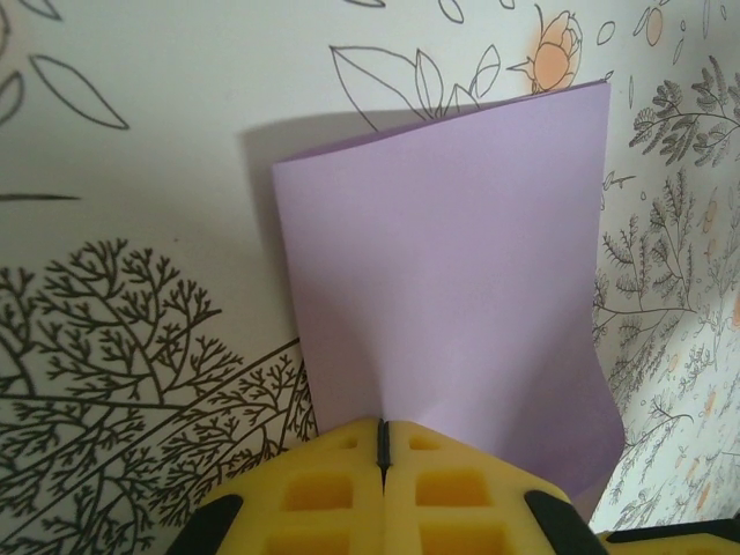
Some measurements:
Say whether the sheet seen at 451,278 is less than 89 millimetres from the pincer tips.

yes

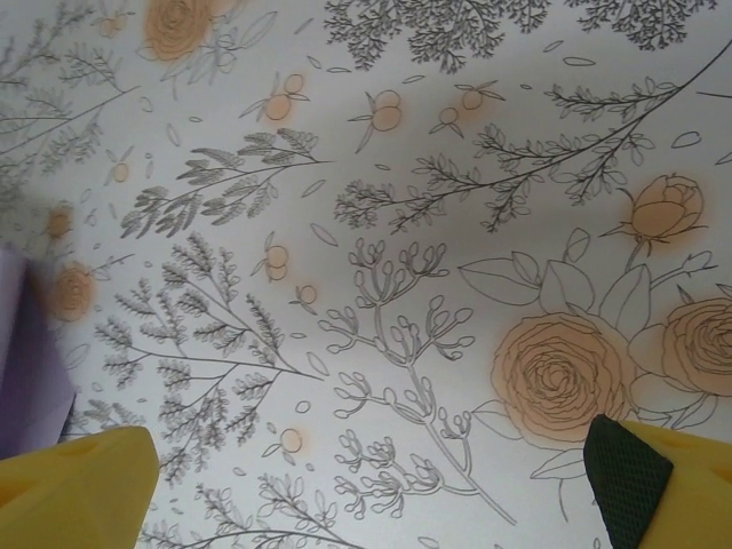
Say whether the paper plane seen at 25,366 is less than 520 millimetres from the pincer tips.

yes

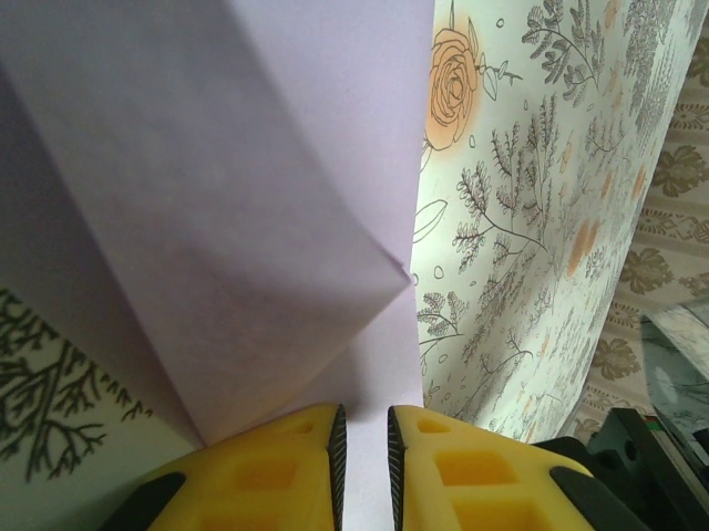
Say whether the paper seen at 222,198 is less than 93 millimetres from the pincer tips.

yes

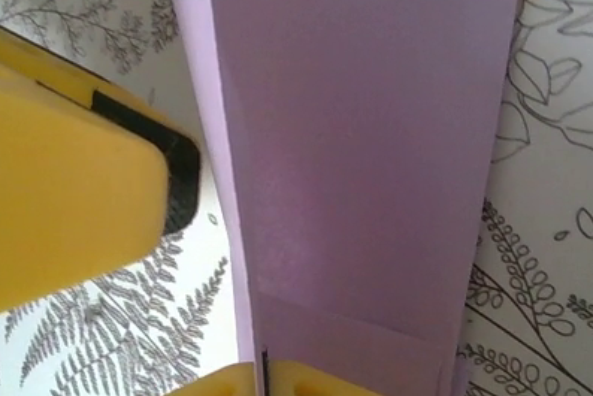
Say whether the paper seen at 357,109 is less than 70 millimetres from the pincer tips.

yes

